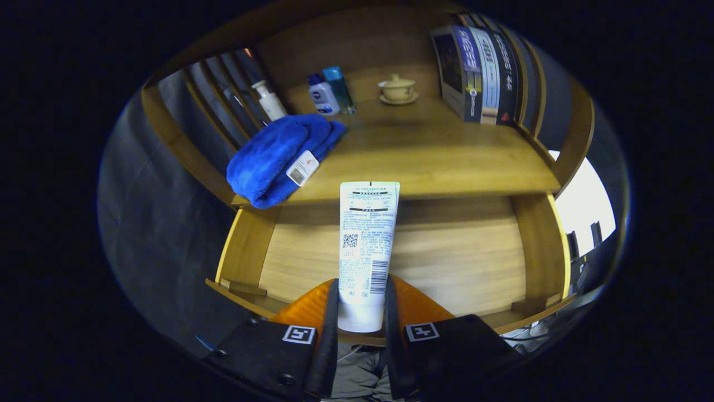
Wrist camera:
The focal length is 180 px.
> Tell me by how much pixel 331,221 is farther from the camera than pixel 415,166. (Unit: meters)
It's 0.118 m farther away.
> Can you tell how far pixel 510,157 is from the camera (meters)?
I'd say 0.201 m.
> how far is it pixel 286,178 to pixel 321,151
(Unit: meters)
~0.073 m
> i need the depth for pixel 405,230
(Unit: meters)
I'd say 0.307 m.
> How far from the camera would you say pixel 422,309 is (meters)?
0.085 m.
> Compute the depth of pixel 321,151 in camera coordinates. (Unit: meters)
Depth: 0.265 m.
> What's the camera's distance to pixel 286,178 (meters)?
Approximately 0.242 m.
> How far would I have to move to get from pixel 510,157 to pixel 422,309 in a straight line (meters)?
I'd say 0.276 m.
